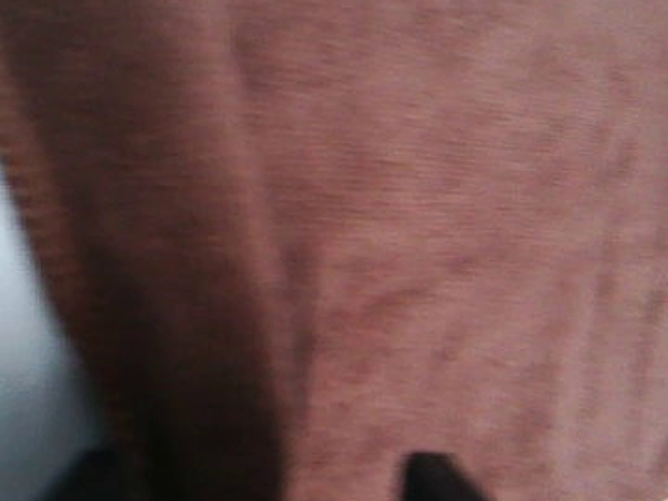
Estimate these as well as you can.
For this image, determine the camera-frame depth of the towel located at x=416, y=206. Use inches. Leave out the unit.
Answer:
6.7
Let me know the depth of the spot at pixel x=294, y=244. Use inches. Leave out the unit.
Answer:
5.7
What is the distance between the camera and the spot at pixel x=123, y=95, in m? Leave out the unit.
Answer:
0.117
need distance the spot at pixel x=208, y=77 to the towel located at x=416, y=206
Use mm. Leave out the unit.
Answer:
56
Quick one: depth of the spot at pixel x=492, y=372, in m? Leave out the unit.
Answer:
0.201
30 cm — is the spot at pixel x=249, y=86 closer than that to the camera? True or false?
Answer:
true
